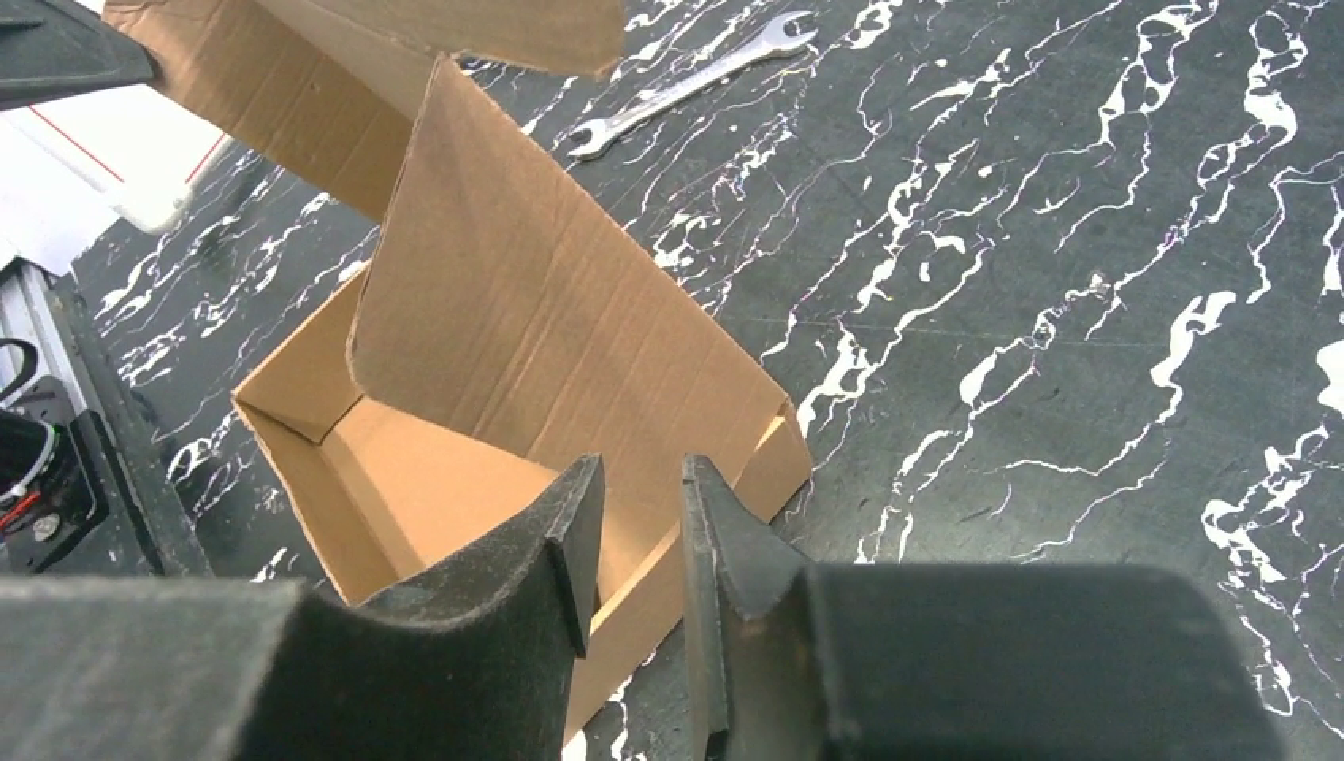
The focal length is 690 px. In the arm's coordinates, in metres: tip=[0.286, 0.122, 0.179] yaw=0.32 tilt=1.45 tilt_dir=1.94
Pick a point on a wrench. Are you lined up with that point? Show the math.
Wrench: at (772, 43)
Where the gripper would land if it went straight down: (784, 633)
Offset right in the picture ≈ 0.033 m
Offset up in the picture ≈ 0.366 m
Picture right, in the arm's axes = (cos(yaw), sin(yaw)) = (cos(0.32), sin(0.32)) = (0.949, 0.315)
Picture up, in the arm's axes = (-sin(yaw), cos(yaw)) = (-0.315, 0.949)
Move = offset right × picture right + offset up × picture up = 0.033 × (0.949, 0.315) + 0.366 × (-0.315, 0.949) = (-0.084, 0.358) m
Goal = tip + move = (0.286, 0.122) + (-0.084, 0.358) = (0.202, 0.480) m
Length of the move = √((-0.084)² + 0.358²) = 0.368 m
Lined up (within 0.02 m)? 0.368 ≥ 0.02, so no
